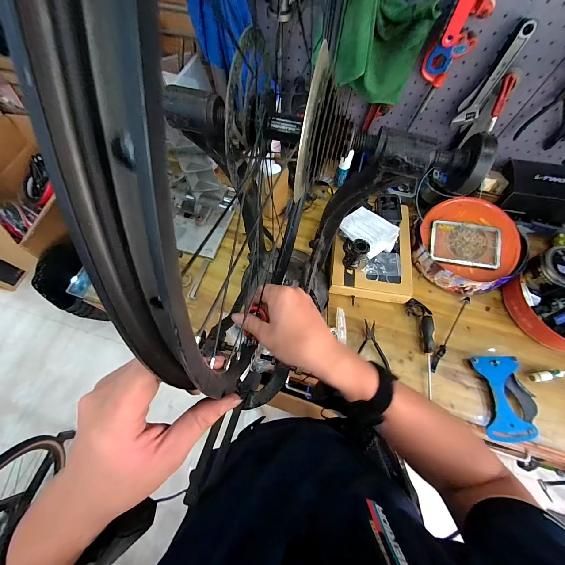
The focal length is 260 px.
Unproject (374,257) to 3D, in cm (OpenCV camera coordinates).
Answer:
(26.4, -7.1, 74.2)

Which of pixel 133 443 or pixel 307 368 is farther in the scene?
pixel 307 368

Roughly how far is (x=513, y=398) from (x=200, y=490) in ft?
2.55

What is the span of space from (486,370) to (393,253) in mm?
382

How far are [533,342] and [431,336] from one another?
0.984 ft

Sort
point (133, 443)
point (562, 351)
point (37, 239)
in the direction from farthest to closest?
point (37, 239)
point (562, 351)
point (133, 443)

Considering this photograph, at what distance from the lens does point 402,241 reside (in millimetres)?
770

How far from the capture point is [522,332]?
0.73m

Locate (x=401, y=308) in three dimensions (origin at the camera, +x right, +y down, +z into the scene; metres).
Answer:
(0.345, 0.075, 0.753)

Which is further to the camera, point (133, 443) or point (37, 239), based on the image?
point (37, 239)

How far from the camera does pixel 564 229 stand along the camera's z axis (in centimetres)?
80.6

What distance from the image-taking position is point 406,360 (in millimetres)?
696

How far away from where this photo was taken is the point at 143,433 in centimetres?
16.5

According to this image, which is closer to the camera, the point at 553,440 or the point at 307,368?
the point at 307,368

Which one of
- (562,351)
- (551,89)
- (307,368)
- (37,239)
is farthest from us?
(37,239)

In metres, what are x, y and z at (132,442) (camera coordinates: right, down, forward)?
(-0.090, 0.096, 0.155)

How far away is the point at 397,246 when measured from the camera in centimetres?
77.0

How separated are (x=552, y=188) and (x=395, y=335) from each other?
2.074 feet

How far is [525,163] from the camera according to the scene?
759mm

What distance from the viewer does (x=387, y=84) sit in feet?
2.24

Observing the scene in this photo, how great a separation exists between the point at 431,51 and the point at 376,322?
0.67 meters

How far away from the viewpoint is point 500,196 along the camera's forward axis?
809 millimetres

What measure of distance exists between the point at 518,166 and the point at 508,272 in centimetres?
32.8
